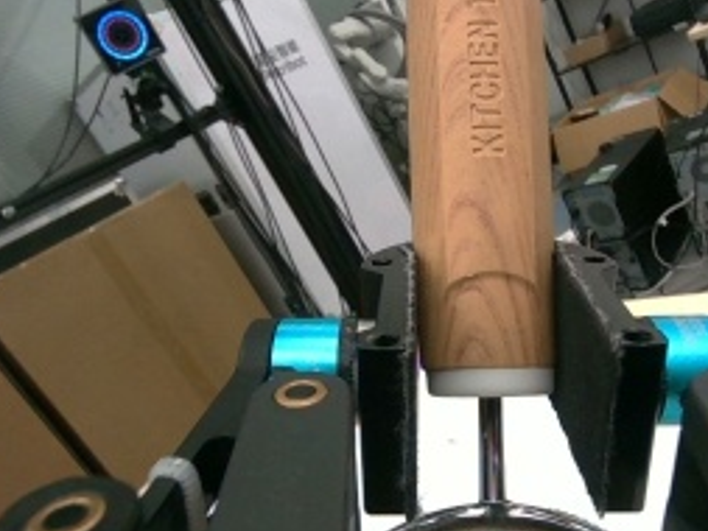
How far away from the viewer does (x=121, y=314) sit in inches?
77.84

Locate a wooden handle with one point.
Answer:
(479, 149)

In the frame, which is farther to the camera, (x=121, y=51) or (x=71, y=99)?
(x=71, y=99)

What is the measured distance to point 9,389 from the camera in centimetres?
181.3

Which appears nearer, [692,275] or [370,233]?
[692,275]

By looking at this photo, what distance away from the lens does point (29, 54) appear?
2.675 m

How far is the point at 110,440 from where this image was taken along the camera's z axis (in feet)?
6.170

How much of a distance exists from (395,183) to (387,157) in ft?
1.057

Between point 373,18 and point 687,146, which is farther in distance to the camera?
point 373,18

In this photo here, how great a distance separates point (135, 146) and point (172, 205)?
2.614 ft

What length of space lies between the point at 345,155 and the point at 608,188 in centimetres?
120.0

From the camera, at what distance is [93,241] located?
6.519 feet

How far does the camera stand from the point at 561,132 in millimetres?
2501

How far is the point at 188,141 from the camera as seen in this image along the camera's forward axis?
2.269 meters

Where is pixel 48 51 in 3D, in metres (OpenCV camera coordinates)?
(-1.270, -0.901, 2.707)

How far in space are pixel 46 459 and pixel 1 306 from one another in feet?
1.500

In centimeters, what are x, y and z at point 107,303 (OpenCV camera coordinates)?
(-75.2, 11.7, 196.4)

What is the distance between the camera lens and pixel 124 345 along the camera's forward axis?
6.428 feet
